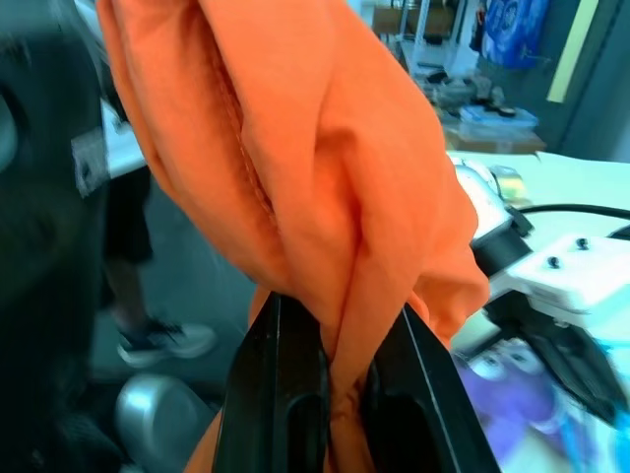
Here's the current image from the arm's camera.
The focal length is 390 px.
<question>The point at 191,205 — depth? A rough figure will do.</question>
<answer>0.07 metres</answer>
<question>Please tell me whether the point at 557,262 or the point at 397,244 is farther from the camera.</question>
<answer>the point at 557,262</answer>
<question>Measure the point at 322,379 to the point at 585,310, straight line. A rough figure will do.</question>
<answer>0.16 metres</answer>
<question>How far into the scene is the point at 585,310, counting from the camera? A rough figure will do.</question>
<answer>0.17 metres</answer>
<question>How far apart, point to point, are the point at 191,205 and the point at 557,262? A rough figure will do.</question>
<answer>0.19 metres</answer>
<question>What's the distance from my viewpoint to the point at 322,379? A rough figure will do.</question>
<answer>0.06 metres</answer>
